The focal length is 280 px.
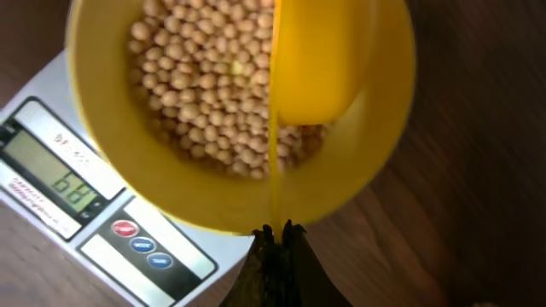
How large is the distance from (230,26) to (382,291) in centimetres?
21.7

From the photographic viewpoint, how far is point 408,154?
0.20m

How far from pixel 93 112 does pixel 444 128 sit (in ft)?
0.71

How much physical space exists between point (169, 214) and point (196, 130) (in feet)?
0.16

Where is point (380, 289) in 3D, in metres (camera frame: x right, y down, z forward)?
(0.086, 0.107, 0.214)

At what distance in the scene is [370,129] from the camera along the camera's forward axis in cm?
12.2

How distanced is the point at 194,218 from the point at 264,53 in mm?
84

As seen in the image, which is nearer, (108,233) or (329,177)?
(329,177)

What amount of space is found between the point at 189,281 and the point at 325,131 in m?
0.12

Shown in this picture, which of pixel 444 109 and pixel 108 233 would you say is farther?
pixel 444 109

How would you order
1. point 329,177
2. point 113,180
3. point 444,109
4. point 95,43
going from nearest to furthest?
point 95,43
point 329,177
point 113,180
point 444,109

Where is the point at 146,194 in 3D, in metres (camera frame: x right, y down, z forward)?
(-0.044, 0.015, 0.098)

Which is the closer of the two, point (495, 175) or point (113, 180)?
point (113, 180)

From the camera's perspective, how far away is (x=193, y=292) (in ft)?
0.57

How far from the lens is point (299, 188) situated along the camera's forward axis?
129 mm

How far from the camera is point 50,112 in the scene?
0.476 feet

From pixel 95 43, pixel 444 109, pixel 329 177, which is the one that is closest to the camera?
pixel 95 43

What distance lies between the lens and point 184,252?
168 millimetres

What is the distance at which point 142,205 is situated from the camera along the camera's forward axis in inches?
6.26

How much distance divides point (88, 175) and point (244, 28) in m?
0.12

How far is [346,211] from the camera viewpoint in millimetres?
200

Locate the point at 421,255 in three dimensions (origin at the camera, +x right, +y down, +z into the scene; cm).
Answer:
(11.8, 8.1, 21.5)

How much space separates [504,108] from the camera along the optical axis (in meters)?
0.20
